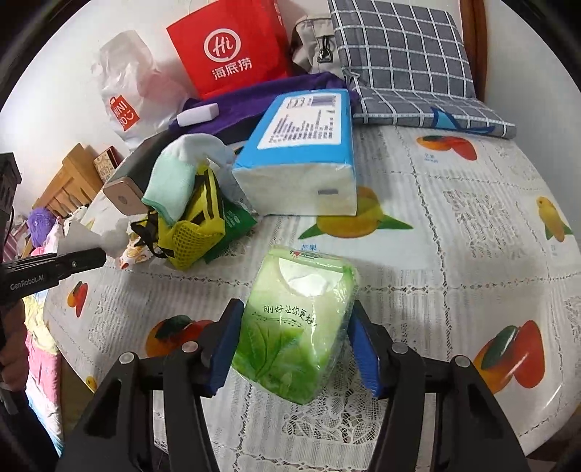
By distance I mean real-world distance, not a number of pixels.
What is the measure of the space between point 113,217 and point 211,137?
25.2 cm

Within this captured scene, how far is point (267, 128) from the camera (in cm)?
17.8

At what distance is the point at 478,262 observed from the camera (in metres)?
0.13

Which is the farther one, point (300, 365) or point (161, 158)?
point (161, 158)

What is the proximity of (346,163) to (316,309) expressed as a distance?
0.09m

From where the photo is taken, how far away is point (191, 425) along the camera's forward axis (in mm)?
39

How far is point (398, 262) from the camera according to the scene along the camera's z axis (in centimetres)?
14.5

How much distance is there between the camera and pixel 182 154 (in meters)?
0.18

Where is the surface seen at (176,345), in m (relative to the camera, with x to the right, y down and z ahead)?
(-0.094, 0.077, 0.145)

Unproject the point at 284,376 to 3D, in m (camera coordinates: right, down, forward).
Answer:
(-0.006, 0.062, 0.094)

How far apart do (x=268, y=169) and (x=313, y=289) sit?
0.299 ft

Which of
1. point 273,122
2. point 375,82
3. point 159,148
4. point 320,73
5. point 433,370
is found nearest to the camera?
point 433,370

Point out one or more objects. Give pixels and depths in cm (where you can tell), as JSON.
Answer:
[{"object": "checked cushion", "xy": [403, 61]}, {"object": "green tissue pack", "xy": [301, 312], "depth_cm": 10.3}, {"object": "packet", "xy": [134, 253], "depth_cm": 19.9}, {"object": "blue tissue box", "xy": [305, 145], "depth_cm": 15.0}]

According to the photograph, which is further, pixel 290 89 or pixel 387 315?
pixel 290 89

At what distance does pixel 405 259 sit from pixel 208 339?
13.3 cm

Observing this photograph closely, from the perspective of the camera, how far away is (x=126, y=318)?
0.551 feet

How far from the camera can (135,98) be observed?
1.056ft

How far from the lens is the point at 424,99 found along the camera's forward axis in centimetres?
25.8
